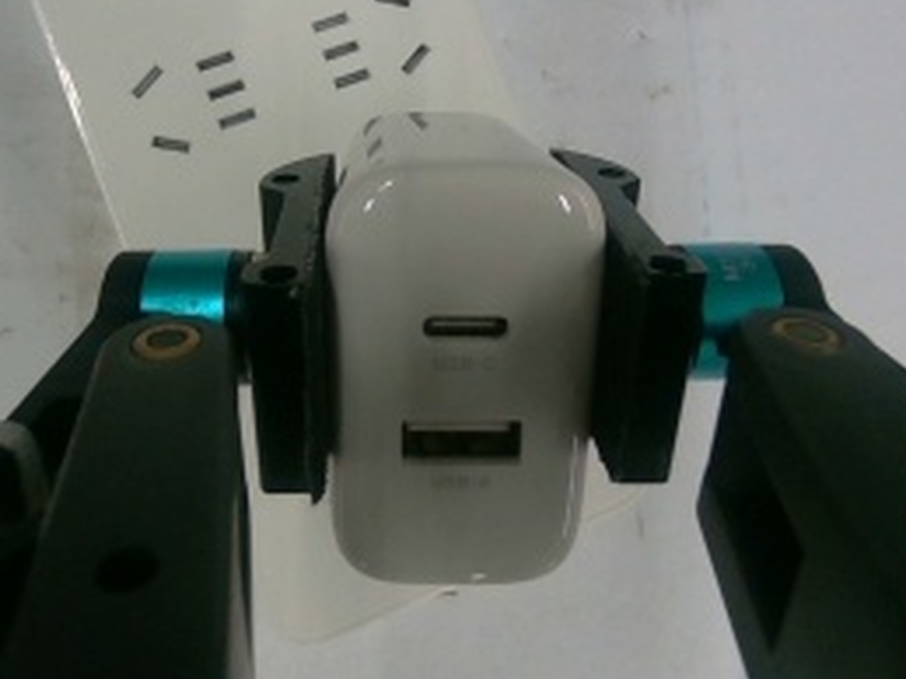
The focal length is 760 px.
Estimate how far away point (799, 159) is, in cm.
20.3
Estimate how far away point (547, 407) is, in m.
0.092
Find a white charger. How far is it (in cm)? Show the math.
Pixel: (459, 351)
Edges: (341, 348), (592, 348)
Size in the image = 592 - 341 = 251 px
Actual size: about 3.0 cm
Depth = focal length * actual size / size in the image = 760 * 3.0 / 251 = 9.1 cm
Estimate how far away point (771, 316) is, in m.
0.078
